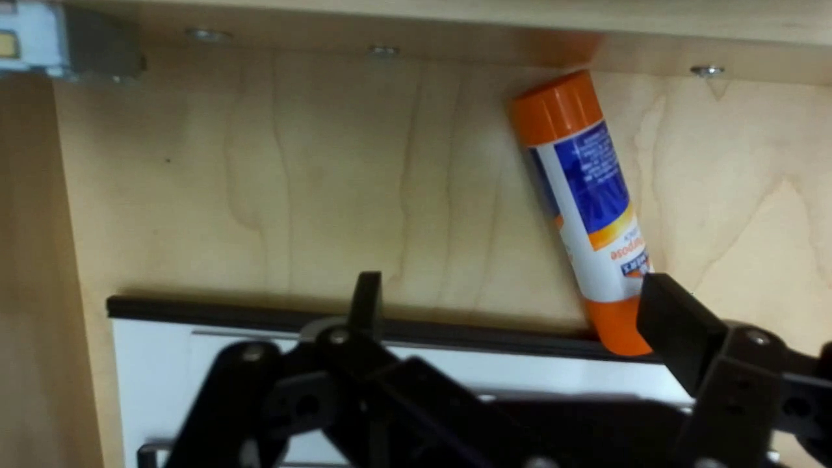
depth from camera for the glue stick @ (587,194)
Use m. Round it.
0.16 meters.
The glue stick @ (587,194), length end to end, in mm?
105 millimeters.
